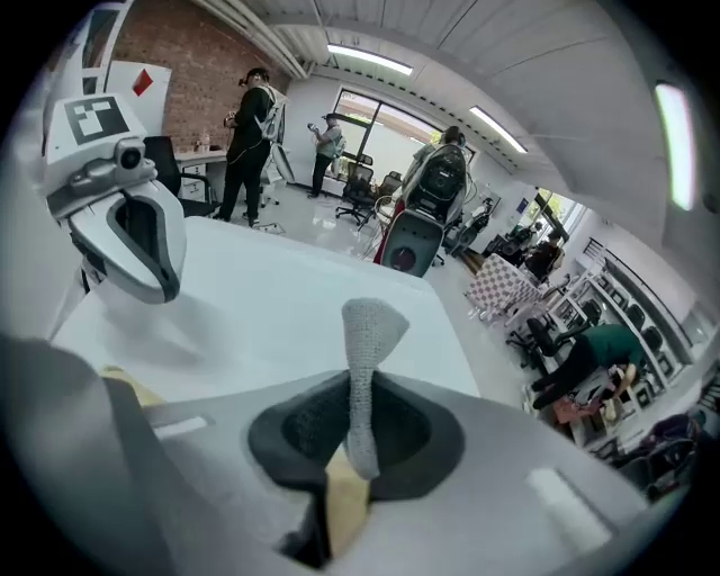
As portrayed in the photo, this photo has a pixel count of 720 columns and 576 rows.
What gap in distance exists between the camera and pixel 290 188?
11.677 feet

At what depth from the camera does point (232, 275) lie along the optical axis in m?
0.229

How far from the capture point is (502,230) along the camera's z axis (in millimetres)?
4016

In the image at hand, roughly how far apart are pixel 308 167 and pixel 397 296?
442.5 cm

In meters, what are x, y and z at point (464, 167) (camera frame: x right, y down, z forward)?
(0.615, -0.717, 0.799)

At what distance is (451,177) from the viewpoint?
84.7 cm

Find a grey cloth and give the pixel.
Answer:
[367,333]

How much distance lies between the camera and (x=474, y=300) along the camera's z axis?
90.93 inches

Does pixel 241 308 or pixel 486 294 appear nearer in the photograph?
pixel 241 308

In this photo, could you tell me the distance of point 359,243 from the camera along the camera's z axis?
2471mm

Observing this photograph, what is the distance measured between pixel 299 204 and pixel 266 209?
2.449ft

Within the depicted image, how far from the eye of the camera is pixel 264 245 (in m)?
0.305

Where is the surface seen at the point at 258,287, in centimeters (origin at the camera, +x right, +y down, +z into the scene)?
(-15.5, 0.1, 23.2)

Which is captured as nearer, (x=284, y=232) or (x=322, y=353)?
(x=322, y=353)

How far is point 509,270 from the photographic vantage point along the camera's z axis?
1.786 m

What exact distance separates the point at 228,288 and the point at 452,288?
2893 millimetres

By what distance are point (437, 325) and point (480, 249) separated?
5473 mm

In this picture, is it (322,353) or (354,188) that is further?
(354,188)
